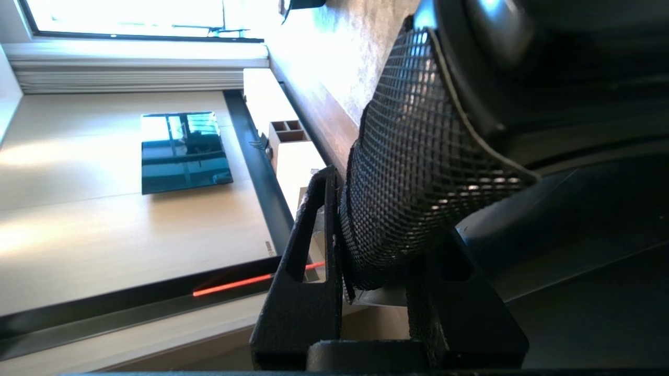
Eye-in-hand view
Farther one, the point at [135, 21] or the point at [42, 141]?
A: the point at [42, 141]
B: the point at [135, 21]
B

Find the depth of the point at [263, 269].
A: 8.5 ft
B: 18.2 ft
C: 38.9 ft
A

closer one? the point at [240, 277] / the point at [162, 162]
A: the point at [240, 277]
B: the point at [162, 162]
A

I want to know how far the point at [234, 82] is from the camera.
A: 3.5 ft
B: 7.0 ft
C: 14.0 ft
C

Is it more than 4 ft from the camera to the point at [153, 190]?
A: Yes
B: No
A

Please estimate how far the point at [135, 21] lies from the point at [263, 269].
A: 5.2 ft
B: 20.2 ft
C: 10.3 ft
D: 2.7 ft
C

